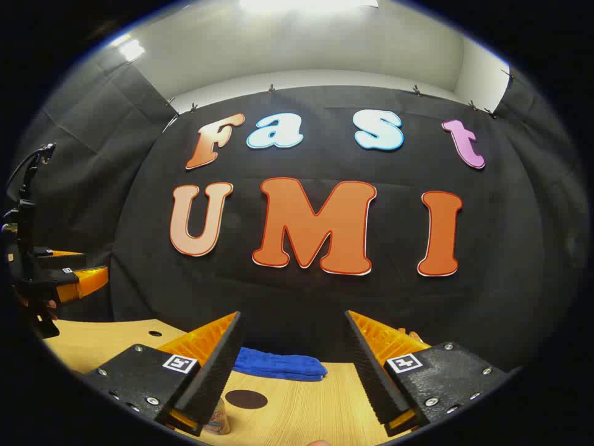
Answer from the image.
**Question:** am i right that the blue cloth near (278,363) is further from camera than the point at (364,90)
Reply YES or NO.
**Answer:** NO

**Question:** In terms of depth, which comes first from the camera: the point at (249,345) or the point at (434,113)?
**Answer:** point at (249,345)

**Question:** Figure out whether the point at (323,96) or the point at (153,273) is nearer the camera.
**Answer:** point at (153,273)

